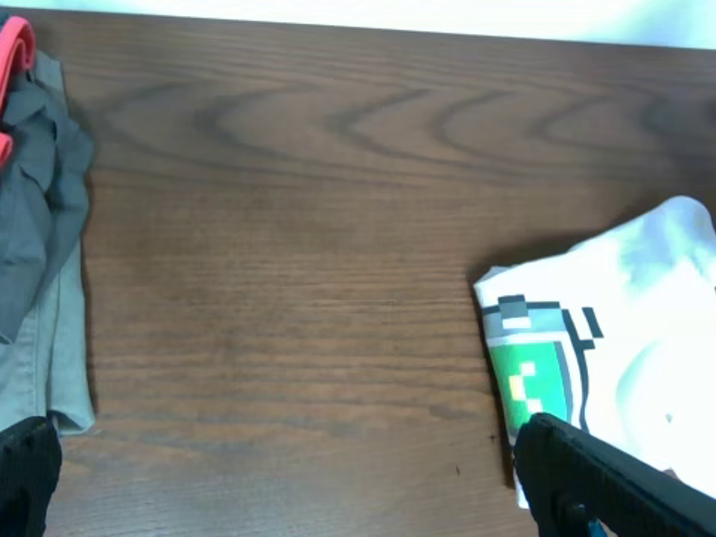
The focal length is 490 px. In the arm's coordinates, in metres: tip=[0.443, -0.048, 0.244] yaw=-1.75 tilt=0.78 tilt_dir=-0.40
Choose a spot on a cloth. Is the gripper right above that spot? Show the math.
Cloth: pixel (616, 352)
Going straight down, the gripper lands at: (205, 424)
Offset right in the image: about 0.292 m
Offset up in the image: about 0.054 m
Image right, in the arm's axes = (cos(yaw), sin(yaw)) = (cos(-1.75), sin(-1.75)) = (-0.178, -0.984)
Image up, in the arm's axes = (-sin(yaw), cos(yaw)) = (0.984, -0.178)
Move = offset right * image right + offset up * image up = 0.292 * (-0.178, -0.984) + 0.054 * (0.984, -0.178) = (0.001, -0.297) m
Goal = tip + move = (0.443, -0.048) + (0.001, -0.297) = (0.444, -0.345) m
Length of the move = sqrt(0.001^2 + (-0.297)^2) = 0.297 m
Lined up (within 0.02 m)? 0.297 >= 0.02, so no
